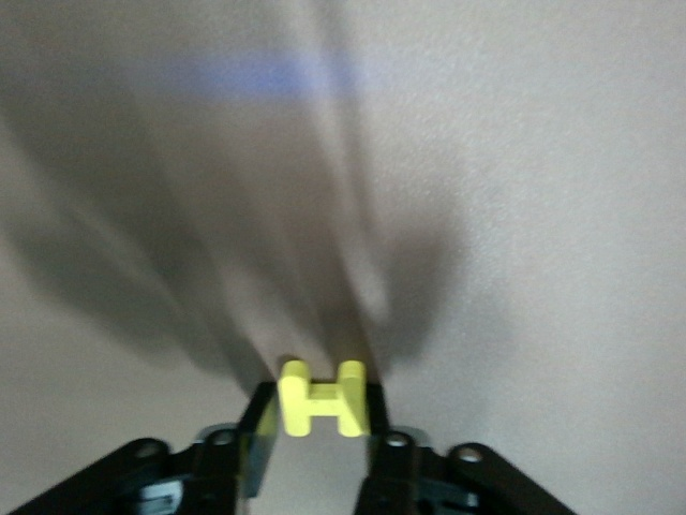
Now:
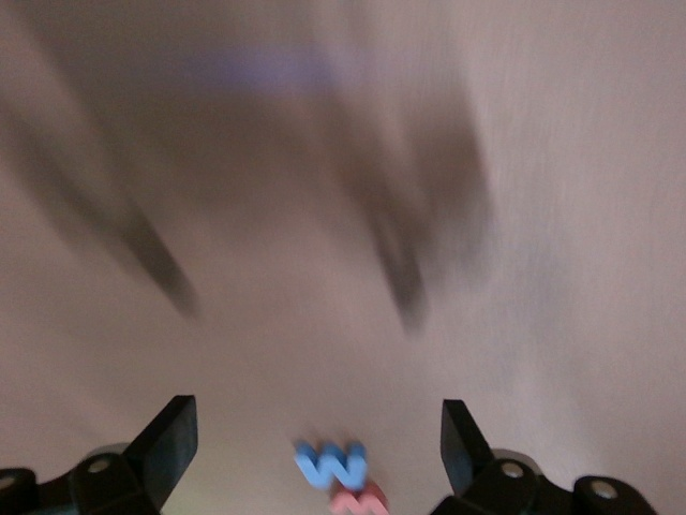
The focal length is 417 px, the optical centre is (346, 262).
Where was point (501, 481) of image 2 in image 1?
on the gripper
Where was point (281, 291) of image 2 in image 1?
[446, 254]
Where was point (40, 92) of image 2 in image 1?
out of view
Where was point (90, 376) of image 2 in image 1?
[129, 370]
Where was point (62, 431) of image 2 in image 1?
[61, 452]
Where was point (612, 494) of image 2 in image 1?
on the gripper
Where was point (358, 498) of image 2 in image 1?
out of view
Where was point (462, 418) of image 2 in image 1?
on the gripper
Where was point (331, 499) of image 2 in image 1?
out of view
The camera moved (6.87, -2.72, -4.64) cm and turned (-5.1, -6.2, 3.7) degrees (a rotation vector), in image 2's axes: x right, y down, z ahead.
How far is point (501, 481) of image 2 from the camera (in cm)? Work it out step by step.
Match in image 1: it moves with the camera, so can't triangulate
Estimated depth ≈ 10.0 cm
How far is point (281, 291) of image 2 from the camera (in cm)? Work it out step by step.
Match in image 1: (446, 254)
Lens distortion: small
Corrected for the turn = (446, 254) rotated by (5.1, 6.2, -3.7) degrees = (494, 208)
Disparity in x = 494 - 281 = 213 px
Pixels from centre = 494 - 346 = 148 px
Depth = (focal length × move right - pixels from centre × move ahead) / disparity = (417 × 6.87 - 148 × (-4.64)) / 213 = (2864.79 - (-686.72)) / 213 = 3551.51 / 213 = 16.7 cm
